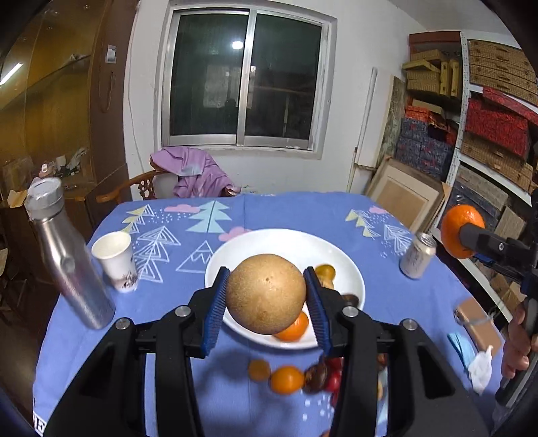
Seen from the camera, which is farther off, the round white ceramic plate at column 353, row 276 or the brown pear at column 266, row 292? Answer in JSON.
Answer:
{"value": "round white ceramic plate"}
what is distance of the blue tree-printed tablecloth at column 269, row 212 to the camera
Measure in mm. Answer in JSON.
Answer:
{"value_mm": 547}
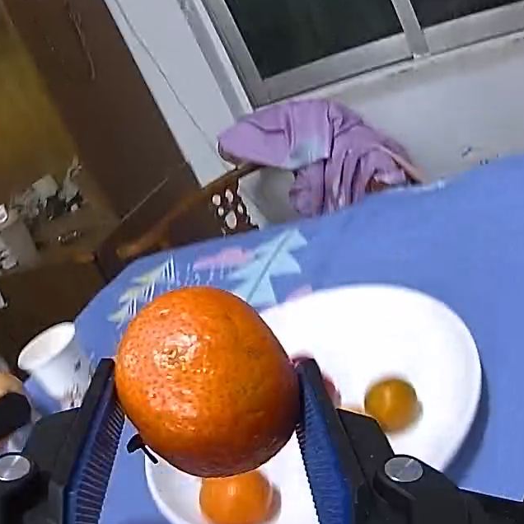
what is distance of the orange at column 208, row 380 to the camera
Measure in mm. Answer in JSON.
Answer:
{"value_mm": 102}
